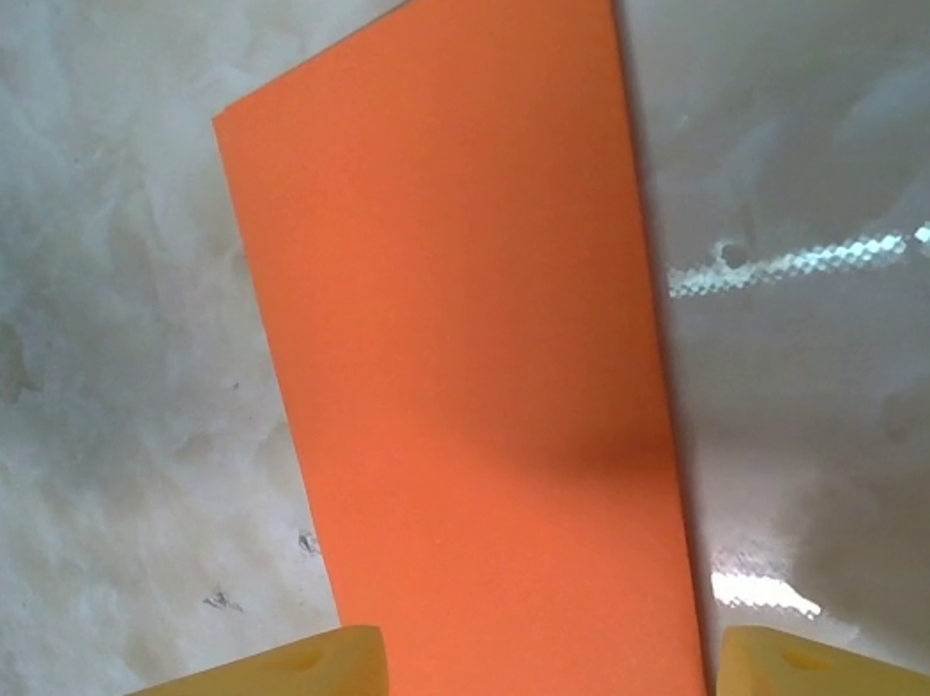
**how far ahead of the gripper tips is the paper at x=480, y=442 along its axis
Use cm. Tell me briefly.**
Estimated 4.0 cm.

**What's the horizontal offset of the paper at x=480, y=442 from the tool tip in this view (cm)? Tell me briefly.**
From here, 1.3 cm to the left.

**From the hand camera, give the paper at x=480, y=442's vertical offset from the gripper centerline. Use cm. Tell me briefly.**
Should be 1.1 cm up.

